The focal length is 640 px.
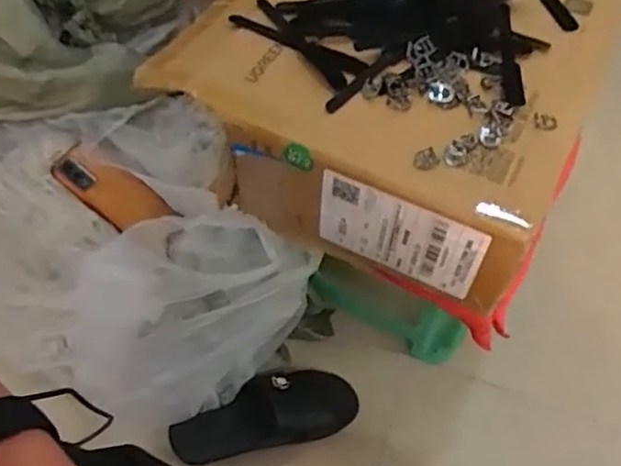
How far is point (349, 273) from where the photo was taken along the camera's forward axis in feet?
2.941

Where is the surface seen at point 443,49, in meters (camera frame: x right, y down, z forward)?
(0.124, -0.170, 0.608)

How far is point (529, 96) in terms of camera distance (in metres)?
0.578

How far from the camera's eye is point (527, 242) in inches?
19.67

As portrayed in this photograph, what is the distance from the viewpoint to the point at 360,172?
1.755ft

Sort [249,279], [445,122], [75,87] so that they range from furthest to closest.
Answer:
[75,87], [249,279], [445,122]

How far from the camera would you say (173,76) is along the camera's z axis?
1.936 feet

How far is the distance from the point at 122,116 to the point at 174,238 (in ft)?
0.541

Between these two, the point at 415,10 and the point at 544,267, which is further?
the point at 544,267

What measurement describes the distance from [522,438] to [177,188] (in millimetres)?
532

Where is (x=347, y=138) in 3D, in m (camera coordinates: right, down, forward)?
(0.031, -0.078, 0.543)

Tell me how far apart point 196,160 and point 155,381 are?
0.298 m

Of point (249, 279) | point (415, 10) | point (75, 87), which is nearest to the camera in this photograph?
point (415, 10)

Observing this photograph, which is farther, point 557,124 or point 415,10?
point 415,10

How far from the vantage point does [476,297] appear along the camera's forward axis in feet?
1.899

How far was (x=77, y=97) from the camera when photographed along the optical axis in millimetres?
823

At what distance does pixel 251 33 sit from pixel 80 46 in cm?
36.5

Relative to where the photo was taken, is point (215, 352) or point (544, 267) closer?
point (215, 352)

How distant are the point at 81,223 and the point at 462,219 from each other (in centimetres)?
49.9

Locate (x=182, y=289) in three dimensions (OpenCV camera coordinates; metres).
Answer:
(-0.146, 0.065, 0.730)

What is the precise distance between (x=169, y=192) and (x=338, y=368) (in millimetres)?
309

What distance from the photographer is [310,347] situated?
807 millimetres

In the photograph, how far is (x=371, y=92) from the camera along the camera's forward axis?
577 millimetres
